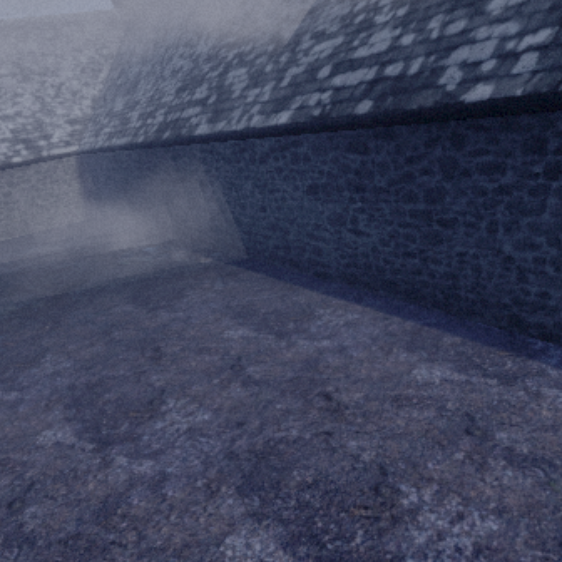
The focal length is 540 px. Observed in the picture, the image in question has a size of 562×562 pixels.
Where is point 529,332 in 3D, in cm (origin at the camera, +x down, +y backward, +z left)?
(71, -715, -317)

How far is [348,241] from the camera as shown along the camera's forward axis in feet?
31.9

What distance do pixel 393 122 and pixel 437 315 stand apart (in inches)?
112

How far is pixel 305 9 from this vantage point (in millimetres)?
12544

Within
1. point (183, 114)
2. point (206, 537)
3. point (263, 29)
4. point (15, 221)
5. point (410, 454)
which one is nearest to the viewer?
point (206, 537)

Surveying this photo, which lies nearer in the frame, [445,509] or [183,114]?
[445,509]

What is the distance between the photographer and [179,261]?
13.8 m

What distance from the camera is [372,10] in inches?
394

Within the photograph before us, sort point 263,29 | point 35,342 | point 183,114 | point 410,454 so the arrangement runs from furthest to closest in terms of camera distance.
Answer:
point 183,114, point 263,29, point 35,342, point 410,454

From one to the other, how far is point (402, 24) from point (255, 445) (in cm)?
693

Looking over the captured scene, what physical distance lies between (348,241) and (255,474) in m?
5.47

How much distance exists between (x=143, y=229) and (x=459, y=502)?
16.5 m

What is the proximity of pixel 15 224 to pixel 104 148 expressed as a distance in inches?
238

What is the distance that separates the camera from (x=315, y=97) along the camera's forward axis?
9805 mm

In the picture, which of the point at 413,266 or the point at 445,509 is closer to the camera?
the point at 445,509

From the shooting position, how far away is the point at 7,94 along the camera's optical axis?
78.4 feet

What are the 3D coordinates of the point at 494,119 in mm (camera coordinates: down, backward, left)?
(-1859, -6877, -2497)

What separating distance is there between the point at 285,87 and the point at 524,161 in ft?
18.3

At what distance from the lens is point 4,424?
22.1ft

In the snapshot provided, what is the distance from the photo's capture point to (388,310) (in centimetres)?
871

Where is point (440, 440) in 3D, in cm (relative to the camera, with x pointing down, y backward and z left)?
(160, -528, -156)

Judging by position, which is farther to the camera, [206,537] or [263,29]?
[263,29]

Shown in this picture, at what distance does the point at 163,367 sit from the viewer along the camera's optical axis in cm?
780
